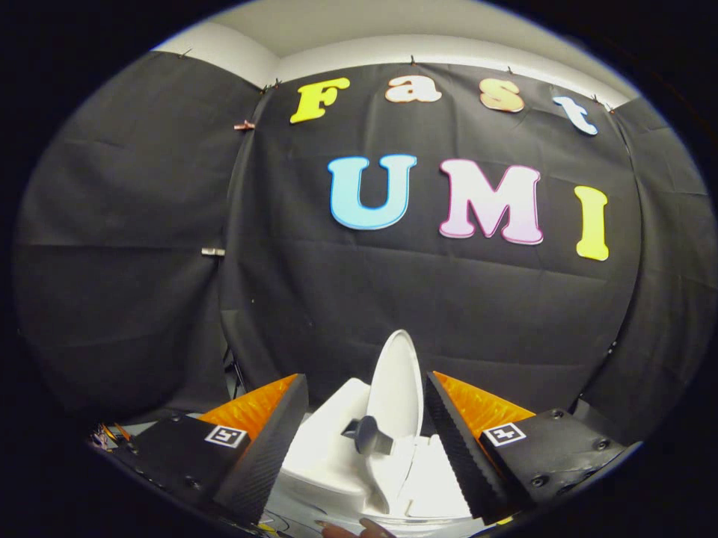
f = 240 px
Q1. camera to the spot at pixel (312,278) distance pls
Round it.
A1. 0.87 m

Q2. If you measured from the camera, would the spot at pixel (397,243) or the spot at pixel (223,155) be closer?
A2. The spot at pixel (397,243)

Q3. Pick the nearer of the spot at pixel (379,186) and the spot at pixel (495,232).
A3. The spot at pixel (495,232)

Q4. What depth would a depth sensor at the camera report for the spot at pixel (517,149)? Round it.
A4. 0.65 m

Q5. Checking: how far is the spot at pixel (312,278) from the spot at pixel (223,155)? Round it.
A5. 0.82 m

